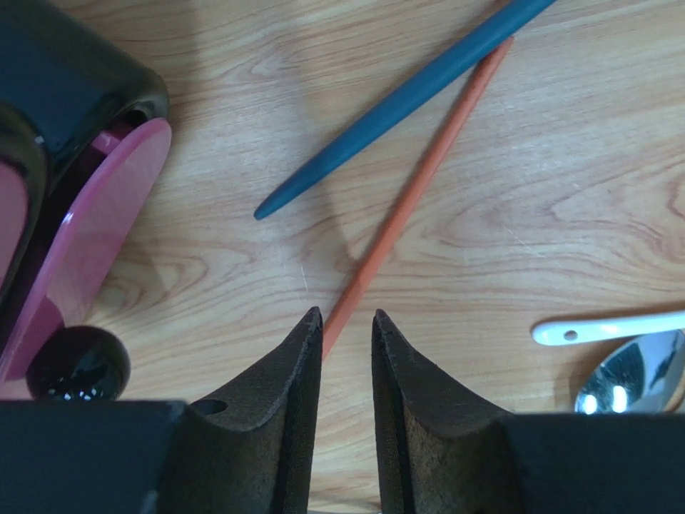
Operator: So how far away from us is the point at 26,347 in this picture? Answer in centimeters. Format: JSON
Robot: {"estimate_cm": 13.1}
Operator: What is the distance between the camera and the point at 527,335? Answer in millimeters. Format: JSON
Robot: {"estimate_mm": 180}
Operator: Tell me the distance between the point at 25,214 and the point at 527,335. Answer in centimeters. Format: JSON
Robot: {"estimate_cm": 16.7}
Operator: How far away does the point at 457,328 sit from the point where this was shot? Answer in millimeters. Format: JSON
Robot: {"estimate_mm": 181}
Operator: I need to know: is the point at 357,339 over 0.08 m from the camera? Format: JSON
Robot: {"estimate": true}
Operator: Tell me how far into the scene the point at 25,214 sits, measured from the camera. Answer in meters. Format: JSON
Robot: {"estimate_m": 0.094}
